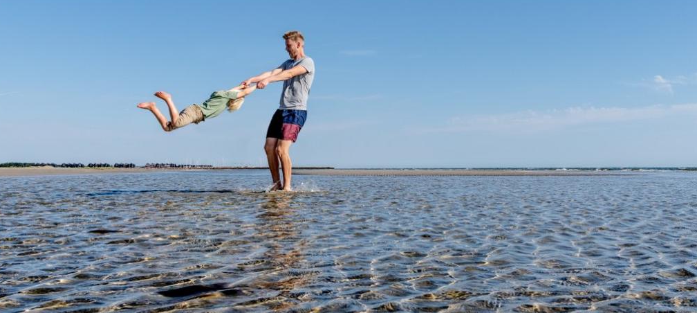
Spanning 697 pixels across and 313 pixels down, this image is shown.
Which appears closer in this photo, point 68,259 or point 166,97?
point 68,259

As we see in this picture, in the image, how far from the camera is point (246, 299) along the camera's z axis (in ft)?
14.0

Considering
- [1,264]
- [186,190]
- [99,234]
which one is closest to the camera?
[1,264]

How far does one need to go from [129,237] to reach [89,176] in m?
25.7

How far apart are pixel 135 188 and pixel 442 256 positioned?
15062 millimetres

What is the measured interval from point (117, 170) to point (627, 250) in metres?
52.4

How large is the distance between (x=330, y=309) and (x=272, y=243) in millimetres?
2957

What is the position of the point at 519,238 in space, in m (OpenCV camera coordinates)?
(2.21, 1.06, 7.42)

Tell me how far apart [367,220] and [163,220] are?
313cm

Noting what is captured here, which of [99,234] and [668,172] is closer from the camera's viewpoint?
[99,234]

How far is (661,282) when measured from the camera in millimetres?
4801

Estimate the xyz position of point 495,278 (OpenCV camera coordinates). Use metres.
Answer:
(1.28, 1.06, 5.01)

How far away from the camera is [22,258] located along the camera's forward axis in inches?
233

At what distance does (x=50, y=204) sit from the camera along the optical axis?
39.3 ft

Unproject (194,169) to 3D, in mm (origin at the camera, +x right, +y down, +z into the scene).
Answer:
(-17090, 1432, 66934)

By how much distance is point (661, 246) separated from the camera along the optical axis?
22.2 ft

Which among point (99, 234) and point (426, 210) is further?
point (426, 210)

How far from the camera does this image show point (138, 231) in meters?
7.89

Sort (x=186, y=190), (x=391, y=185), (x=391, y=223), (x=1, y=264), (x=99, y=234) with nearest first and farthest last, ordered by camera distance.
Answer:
(x=1, y=264) → (x=99, y=234) → (x=391, y=223) → (x=186, y=190) → (x=391, y=185)

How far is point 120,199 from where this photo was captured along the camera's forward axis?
13872 millimetres

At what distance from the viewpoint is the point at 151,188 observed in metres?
19.0

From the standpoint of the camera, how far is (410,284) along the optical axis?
4.78 m

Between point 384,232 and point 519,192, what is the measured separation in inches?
425
